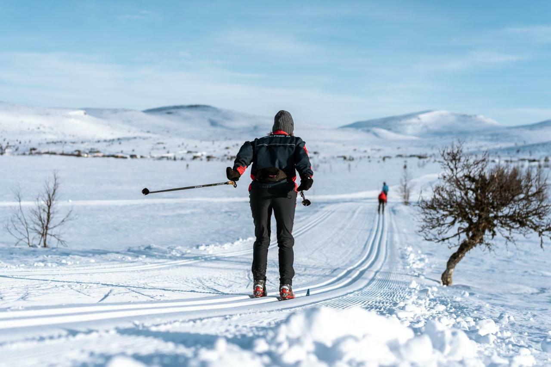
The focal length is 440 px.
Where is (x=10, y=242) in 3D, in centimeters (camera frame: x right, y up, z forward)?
(-945, -208, 1578)

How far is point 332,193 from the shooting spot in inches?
1667

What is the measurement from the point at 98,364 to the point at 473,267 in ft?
53.2

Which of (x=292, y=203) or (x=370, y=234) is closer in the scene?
(x=292, y=203)

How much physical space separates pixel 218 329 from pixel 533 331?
132 inches

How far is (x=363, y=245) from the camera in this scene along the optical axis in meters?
15.3

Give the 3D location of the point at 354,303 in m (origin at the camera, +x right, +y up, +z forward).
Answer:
(0.92, -1.39, 5.14)

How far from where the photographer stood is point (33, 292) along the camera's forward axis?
15.6 feet

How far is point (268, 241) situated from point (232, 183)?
84 centimetres

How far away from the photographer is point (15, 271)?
6453 millimetres

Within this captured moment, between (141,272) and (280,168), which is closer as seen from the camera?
(280,168)

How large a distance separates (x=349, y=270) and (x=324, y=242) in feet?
17.2

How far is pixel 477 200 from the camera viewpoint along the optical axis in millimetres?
11234

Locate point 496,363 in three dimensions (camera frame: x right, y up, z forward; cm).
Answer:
(144, -117, 288)

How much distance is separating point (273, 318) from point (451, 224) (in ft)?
31.6

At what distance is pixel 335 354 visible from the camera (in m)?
2.40

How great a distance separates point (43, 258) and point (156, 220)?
1384 centimetres

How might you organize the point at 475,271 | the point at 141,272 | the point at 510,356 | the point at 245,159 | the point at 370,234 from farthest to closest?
the point at 370,234, the point at 475,271, the point at 141,272, the point at 245,159, the point at 510,356

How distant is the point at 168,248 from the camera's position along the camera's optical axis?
11.6m

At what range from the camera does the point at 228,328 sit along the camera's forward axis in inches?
115

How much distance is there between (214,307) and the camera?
399cm

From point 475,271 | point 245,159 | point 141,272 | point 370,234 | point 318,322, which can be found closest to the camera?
point 318,322

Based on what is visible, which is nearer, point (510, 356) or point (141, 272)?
point (510, 356)
